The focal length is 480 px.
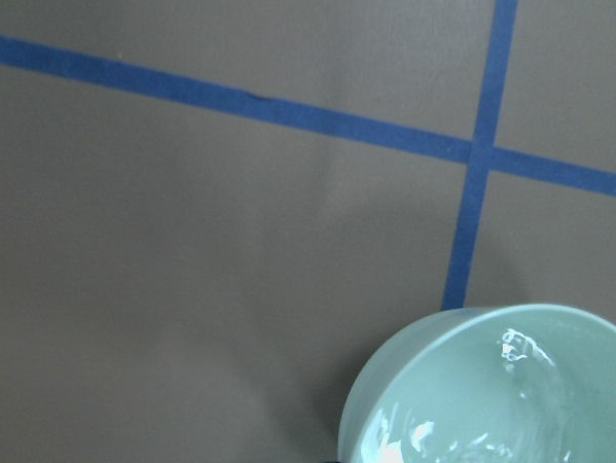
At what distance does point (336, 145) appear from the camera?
189 millimetres

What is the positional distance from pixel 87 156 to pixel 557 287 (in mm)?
199

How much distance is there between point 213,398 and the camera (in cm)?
18.8

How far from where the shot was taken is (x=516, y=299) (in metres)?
0.20

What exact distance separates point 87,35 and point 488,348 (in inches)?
7.78

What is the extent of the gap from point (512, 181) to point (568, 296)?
57 millimetres

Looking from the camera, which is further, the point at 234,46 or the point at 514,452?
the point at 514,452

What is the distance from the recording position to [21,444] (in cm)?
17.9

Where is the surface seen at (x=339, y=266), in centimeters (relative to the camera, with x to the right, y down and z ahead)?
(1.3, 1.4, 19.1)

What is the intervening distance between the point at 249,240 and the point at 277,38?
0.08m

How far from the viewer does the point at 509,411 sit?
0.661 feet

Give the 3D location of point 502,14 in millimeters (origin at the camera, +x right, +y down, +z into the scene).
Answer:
(80, -89, 195)

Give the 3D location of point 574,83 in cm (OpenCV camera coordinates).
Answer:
(11.3, -6.3, 20.1)

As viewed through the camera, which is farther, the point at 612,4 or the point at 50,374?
the point at 612,4

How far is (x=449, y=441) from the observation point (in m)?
0.20

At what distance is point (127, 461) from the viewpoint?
18.5 cm

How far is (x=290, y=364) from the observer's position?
0.626 feet

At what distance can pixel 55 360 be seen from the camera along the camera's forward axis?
0.587 ft

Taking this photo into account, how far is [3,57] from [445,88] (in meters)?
0.17

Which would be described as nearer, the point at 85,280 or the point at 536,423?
the point at 85,280

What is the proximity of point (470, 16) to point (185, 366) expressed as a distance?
0.18 meters
